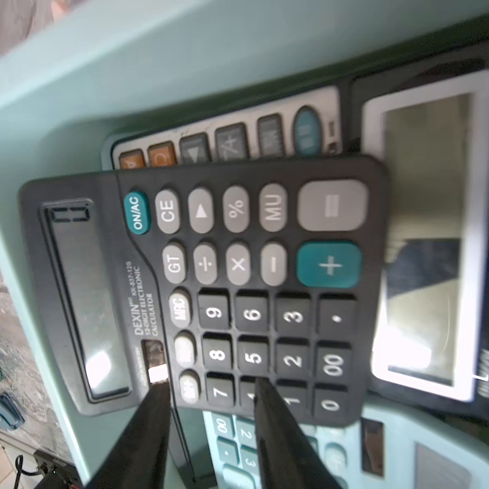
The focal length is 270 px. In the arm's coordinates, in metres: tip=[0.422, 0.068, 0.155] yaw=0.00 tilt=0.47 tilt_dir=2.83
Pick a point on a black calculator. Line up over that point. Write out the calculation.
Black calculator: pixel (241, 288)
Going straight down, the gripper lands at: (248, 340)
Error right in the picture ≈ -0.004 m
Error up in the picture ≈ 0.023 m
Picture right, in the arm's axes = (cos(yaw), sin(yaw)) = (cos(0.00), sin(0.00)) = (1.000, 0.000)
Picture up, in the arm's axes = (-sin(yaw), cos(yaw)) = (0.000, 1.000)
Move = error right × picture right + error up × picture up = -0.004 × (1.000, 0.000) + 0.023 × (0.000, 1.000) = (-0.004, 0.023) m
New position = tip + move = (0.422, 0.068) + (-0.004, 0.023) = (0.418, 0.091) m
Distance to move = √((-0.004)² + 0.023²) = 0.023 m
Lined up before moving (within 0.02 m)? 0.023 ≥ 0.02, so no
